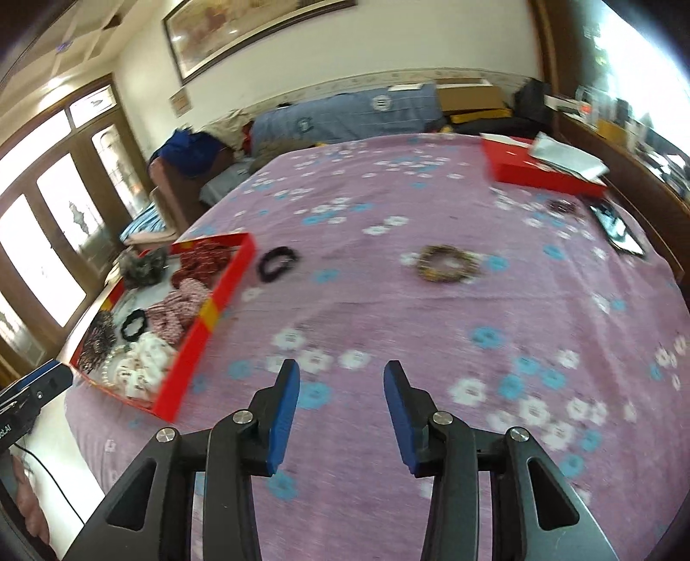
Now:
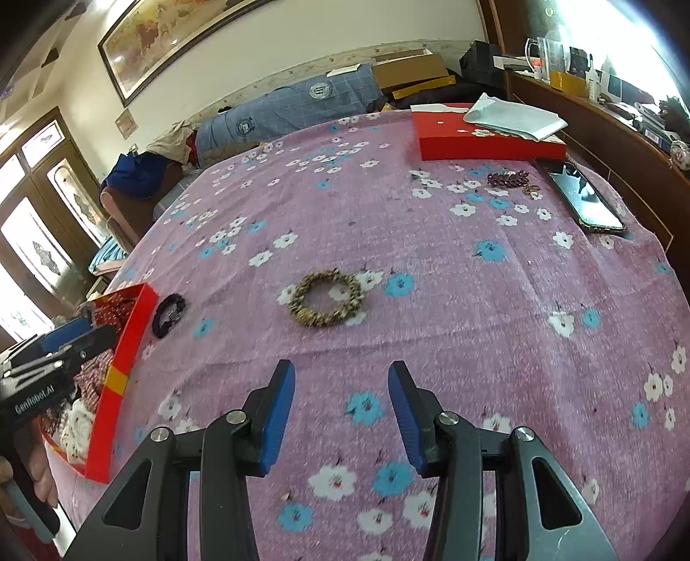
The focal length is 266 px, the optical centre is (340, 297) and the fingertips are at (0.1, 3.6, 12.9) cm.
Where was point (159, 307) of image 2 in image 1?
[264, 256]
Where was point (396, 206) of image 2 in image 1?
[485, 212]
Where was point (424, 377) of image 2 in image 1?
[522, 321]
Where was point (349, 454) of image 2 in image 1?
[478, 369]
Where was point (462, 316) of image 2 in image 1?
[540, 288]
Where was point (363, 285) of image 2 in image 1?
[473, 260]
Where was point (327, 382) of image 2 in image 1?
[456, 319]
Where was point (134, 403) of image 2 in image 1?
[231, 339]
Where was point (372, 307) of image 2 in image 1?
[481, 274]
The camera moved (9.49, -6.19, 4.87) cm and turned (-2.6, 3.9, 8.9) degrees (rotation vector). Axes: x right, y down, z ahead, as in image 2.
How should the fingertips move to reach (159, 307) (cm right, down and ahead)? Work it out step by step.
In image 1: (264, 256)
Lens distortion: too large to triangulate
Estimated depth ≈ 27.3 cm
Right of the camera ≈ -22.5 cm
Down from the camera ≈ 1.2 cm
From the fingertips = (right, down, depth) - fingertips = (-22.5, 1.2, 27.3) - (0.1, 3.6, 12.9) = (-22.6, -2.4, 14.4) cm
Between the fingers? no
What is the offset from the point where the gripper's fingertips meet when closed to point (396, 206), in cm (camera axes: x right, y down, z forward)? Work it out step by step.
In image 1: (485, 212)
Lens distortion: too large to triangulate
Estimated depth ≈ 27.0 cm
Right of the camera ≈ 6.1 cm
Down from the camera ≈ -9.9 cm
From the fingertips = (right, down, depth) - fingertips = (6.1, -9.9, 27.0) - (0.1, 3.6, 12.9) = (6.0, -13.5, 14.1) cm
Between the fingers? no
